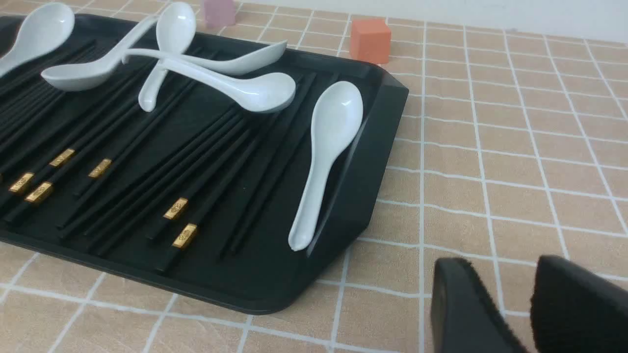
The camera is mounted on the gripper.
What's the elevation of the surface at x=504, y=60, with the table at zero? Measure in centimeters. 0.0 cm
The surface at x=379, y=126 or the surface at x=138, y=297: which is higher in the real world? The surface at x=379, y=126
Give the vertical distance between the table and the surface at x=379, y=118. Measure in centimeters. 2.4 cm
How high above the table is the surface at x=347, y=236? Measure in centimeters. 1.8 cm
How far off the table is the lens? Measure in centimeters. 22.4 cm
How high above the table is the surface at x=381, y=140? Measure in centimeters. 2.4 cm
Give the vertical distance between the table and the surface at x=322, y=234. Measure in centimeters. 1.9 cm
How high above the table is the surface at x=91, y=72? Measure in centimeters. 1.9 cm
